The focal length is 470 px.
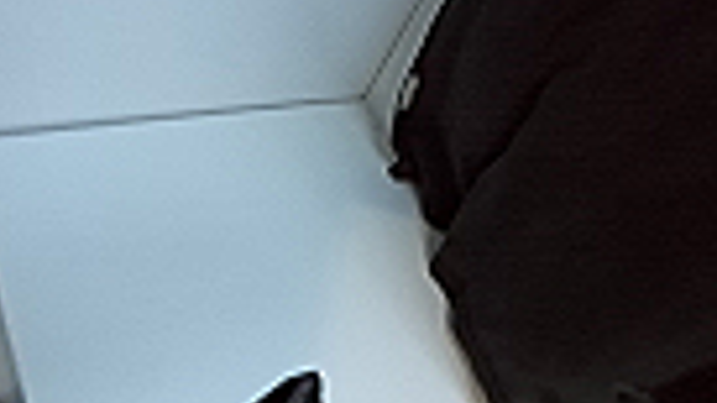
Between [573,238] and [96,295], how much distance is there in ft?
1.09

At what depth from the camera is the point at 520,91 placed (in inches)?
14.13

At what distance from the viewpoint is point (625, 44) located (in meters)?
0.29

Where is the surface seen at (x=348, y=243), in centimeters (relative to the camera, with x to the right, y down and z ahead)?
(-0.9, 3.9, 43.9)

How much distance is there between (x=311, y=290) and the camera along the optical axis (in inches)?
15.58

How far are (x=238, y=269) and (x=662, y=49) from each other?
33.1 centimetres

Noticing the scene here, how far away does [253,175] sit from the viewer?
43.8 centimetres

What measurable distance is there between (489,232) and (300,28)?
0.815ft

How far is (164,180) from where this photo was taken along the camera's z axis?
0.40 meters

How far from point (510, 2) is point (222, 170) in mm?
277

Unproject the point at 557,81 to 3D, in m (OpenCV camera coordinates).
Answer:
(0.144, -0.087, 0.332)

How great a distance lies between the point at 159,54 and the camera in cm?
37.7

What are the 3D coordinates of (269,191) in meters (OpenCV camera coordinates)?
(-0.081, -0.010, 0.435)

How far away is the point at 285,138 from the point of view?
1.576ft

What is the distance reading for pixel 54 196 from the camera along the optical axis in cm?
35.1

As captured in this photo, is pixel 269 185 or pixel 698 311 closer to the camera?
pixel 698 311

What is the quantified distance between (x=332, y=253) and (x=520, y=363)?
18.4cm

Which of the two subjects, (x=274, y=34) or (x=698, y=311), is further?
(x=274, y=34)

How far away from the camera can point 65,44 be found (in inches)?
13.02

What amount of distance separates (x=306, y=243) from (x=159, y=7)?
8.55 inches

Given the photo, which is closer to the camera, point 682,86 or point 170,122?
point 682,86
